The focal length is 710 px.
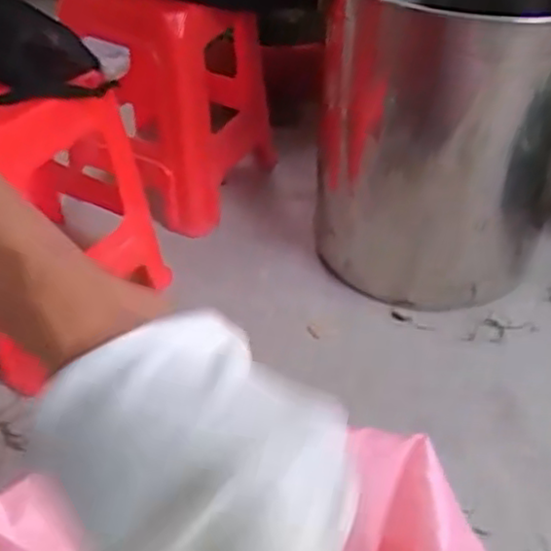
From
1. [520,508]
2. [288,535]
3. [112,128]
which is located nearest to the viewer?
[288,535]

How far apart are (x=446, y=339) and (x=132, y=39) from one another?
82.6 centimetres

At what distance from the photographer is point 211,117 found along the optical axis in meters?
1.658

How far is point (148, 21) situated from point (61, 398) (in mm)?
1252

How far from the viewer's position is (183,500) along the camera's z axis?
0.169m

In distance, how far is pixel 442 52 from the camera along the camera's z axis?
1121mm

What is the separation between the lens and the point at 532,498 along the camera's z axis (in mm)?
1040

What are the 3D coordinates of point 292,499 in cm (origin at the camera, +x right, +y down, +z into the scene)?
(0.4, 5.4, 16.8)

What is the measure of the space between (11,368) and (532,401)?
0.893 metres

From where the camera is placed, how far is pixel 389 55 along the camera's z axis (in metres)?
1.204

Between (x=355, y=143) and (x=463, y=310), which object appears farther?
(x=355, y=143)

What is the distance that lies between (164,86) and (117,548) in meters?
1.357

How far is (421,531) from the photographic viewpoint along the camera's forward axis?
1.481 ft

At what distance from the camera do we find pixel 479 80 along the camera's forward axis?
116.4cm

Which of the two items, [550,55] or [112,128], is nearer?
[550,55]

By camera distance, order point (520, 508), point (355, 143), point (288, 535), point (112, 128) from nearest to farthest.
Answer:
point (288, 535)
point (520, 508)
point (112, 128)
point (355, 143)

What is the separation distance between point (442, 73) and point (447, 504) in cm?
87.9

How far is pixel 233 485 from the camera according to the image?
167mm

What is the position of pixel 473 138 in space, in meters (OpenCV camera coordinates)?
(0.379, -0.261, 1.344)

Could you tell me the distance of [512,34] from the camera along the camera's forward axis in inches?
40.41

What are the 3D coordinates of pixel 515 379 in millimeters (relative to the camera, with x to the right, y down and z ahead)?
(421, 182, 1229)

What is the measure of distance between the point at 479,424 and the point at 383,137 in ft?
2.131
